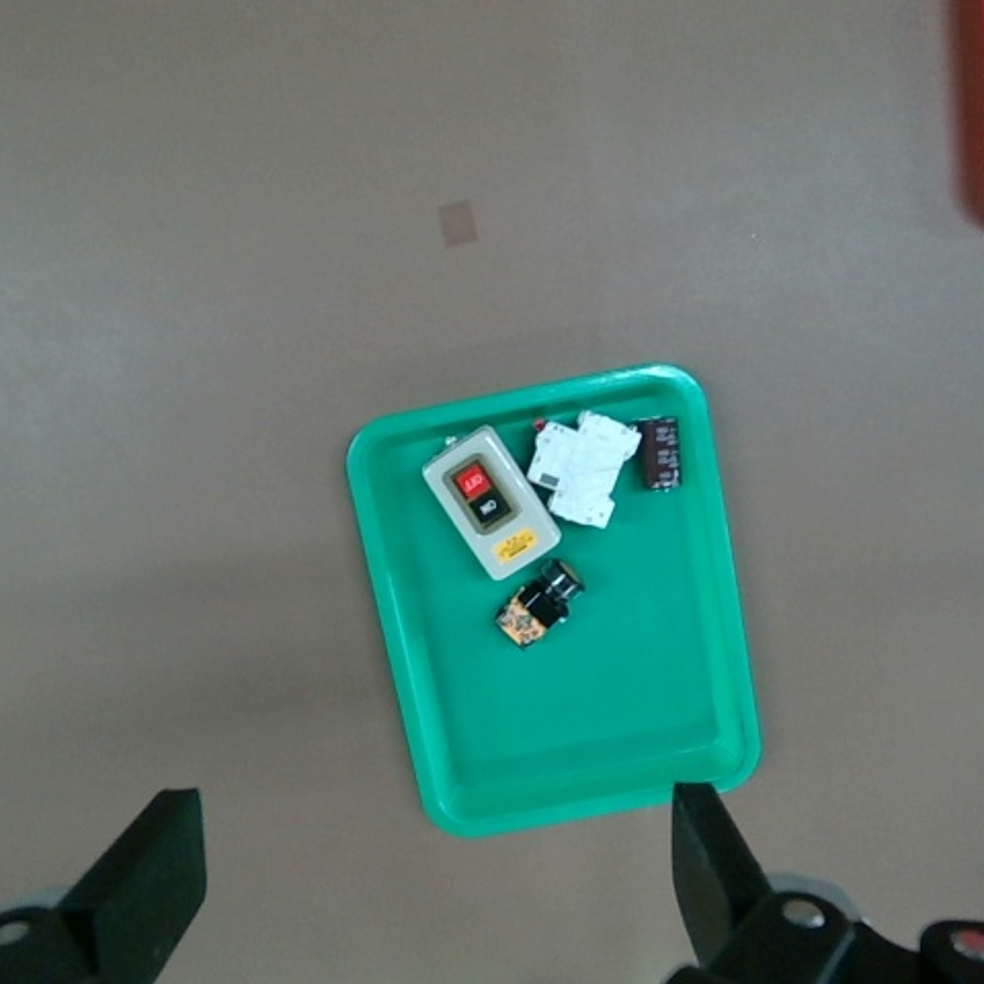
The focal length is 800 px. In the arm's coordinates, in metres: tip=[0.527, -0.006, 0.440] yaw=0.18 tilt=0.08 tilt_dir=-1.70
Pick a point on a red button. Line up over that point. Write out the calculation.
Red button: at (470, 480)
Spot straight below the gripper: (490, 500)
Gap right in the picture ~ -0.014 m
Gap up in the picture ~ 0.014 m
Picture right, in the arm's axes = (cos(yaw), sin(yaw)) = (cos(0.18), sin(0.18)) = (0.984, 0.179)
Picture up, in the arm's axes = (-sin(yaw), cos(yaw)) = (-0.179, 0.984)
Move = gap right * picture right + gap up * picture up = -0.014 * (0.984, 0.179) + 0.014 * (-0.179, 0.984) = (-0.016, 0.011) m
Target = tip + move = (0.527, -0.006) + (-0.016, 0.011) = (0.511, 0.005) m
Distance to move = sqrt((-0.016)**2 + 0.011**2) = 0.019 m
Lined up to begin with (within 0.02 m)? 0.019 < 0.02, so yes
